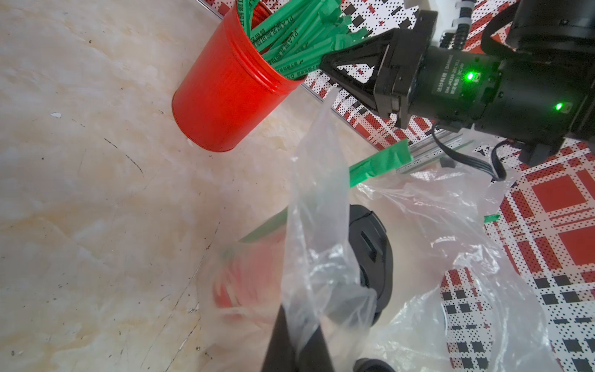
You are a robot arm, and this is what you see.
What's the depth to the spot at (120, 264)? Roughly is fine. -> 0.23 metres.
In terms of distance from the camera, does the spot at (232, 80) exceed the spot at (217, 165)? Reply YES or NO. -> NO.
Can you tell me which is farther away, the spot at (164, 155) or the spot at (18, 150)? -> The spot at (164, 155).
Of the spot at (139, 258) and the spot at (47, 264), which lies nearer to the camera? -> The spot at (47, 264).
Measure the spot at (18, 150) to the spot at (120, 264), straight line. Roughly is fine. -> 0.12 metres.
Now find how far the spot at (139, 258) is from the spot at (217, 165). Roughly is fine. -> 0.14 metres.
